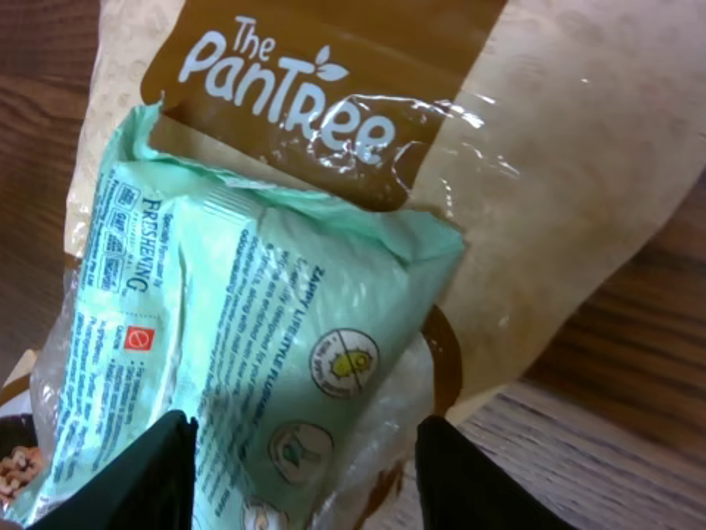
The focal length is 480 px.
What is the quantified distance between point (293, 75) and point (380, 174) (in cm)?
2.9

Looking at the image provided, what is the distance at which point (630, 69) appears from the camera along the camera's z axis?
0.310 feet

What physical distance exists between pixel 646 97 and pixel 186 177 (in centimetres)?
8.9

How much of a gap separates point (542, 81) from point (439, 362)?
6.0 cm

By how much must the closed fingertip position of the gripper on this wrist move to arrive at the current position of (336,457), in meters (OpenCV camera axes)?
(0.004, 0.004, 0.001)

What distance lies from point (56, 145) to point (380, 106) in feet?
0.504

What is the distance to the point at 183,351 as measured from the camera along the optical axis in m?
0.098

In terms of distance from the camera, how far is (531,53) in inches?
3.81

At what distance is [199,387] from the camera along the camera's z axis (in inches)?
3.82

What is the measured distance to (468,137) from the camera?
0.099 meters

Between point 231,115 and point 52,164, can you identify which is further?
point 52,164

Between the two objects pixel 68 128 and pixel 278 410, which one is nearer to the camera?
pixel 278 410

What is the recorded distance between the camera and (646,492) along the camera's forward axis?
10.4cm

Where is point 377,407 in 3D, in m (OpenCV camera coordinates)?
(0.005, 0.028, 0.096)

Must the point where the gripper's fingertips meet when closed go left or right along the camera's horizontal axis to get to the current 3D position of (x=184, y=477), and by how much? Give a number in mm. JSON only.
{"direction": "left", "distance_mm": 25}

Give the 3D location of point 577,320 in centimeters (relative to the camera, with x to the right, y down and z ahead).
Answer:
(4.8, 1.2, 10.6)

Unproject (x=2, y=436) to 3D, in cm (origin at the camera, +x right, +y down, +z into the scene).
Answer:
(-12.4, 6.1, 15.8)

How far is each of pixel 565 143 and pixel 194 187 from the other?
0.242 ft

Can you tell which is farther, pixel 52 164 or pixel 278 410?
pixel 52 164

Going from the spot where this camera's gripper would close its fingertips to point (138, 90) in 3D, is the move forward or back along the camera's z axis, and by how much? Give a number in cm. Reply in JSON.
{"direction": "forward", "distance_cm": 2.0}

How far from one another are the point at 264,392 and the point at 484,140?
0.066m

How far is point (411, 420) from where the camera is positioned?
100 millimetres

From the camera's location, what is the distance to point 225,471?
0.097m

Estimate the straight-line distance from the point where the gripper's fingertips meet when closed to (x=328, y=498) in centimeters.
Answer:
1.6

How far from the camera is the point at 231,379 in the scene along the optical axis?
9.2 centimetres
